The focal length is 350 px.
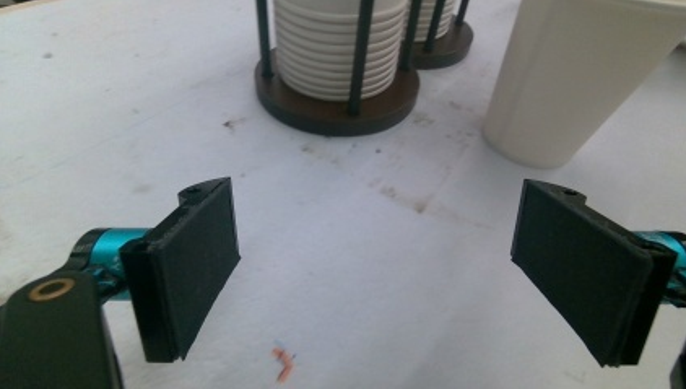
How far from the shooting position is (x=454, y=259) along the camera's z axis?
6.07 inches

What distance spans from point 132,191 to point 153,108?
0.07m

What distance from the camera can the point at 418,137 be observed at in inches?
8.29

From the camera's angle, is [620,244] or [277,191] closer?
[620,244]

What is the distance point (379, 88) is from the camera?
21.4 centimetres

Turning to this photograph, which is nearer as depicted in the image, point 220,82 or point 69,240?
point 69,240

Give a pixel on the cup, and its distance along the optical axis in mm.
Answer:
[581,75], 154 mm

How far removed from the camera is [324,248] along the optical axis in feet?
0.51

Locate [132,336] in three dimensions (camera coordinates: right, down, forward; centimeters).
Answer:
(-7.4, 5.0, 12.4)

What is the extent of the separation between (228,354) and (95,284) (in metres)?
0.07

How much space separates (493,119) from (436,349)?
133 millimetres

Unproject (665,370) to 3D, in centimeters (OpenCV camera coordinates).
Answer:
(11.8, 6.4, 12.8)

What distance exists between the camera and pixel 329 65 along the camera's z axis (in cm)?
19.3

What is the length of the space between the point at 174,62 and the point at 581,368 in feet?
0.94

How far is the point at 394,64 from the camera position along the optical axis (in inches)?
8.60

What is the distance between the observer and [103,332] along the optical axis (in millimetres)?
52

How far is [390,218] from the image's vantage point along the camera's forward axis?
0.17 metres

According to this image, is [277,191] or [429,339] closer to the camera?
[429,339]
